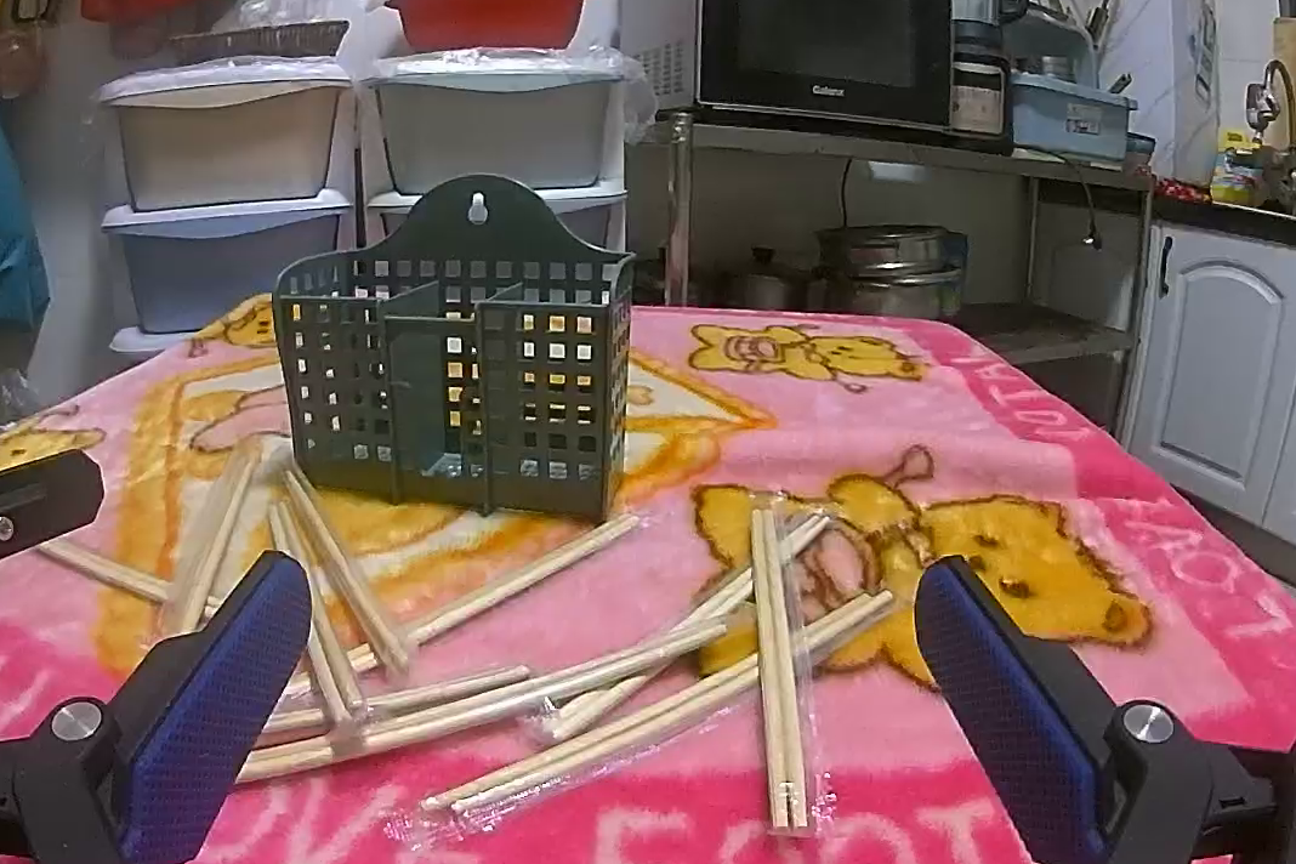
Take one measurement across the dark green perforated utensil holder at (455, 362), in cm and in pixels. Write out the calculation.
Actual size: about 17.6 cm
Edges: (439, 501), (460, 179)
Size in the image = sqrt((460 - 439)^2 + (501 - 179)^2) = 323 px
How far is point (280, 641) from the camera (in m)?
0.10
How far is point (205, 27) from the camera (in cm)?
96.9
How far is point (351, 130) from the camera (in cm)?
91.8
